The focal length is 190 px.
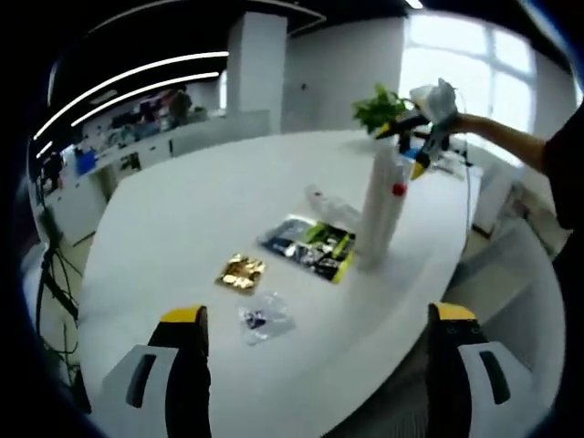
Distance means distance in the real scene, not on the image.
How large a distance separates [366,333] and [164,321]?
21.3 centimetres

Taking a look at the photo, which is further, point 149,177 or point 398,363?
point 149,177

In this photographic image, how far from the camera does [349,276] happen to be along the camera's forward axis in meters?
0.277

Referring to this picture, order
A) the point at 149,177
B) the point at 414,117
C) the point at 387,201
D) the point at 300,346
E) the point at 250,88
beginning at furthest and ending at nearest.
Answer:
the point at 250,88
the point at 149,177
the point at 414,117
the point at 387,201
the point at 300,346

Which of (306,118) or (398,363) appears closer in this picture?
(398,363)

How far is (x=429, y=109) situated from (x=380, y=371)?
0.368 m

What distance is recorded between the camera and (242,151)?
797mm

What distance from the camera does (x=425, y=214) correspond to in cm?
43.5

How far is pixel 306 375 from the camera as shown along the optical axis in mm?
161

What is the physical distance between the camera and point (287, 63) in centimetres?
254.5

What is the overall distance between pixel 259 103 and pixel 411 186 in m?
2.573

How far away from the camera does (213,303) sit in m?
0.223

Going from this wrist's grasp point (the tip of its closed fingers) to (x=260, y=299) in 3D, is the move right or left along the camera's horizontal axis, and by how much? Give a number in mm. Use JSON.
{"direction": "left", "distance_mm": 64}

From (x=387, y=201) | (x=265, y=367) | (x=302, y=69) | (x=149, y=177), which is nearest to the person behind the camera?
(x=265, y=367)

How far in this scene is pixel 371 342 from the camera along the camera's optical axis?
7.60 inches

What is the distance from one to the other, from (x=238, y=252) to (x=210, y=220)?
12.8 centimetres

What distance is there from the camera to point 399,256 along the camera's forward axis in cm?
31.3

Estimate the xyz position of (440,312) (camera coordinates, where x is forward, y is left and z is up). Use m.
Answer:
(0.085, -0.074, -0.050)

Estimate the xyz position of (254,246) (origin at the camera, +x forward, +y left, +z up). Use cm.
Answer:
(31.8, 9.7, -3.7)

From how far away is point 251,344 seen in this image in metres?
0.186

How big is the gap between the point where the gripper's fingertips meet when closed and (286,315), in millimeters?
119

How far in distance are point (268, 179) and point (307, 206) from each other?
0.612 ft

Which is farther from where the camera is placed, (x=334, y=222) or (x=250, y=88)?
(x=250, y=88)

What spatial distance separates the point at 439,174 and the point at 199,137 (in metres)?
1.375

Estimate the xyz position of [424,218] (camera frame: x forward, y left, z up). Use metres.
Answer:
(0.420, -0.281, 0.016)

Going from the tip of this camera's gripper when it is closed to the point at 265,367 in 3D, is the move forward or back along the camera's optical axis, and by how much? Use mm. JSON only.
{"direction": "forward", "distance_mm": 40}

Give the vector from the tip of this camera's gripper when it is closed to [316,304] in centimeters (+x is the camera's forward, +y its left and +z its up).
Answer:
(11.3, -0.9, -5.3)
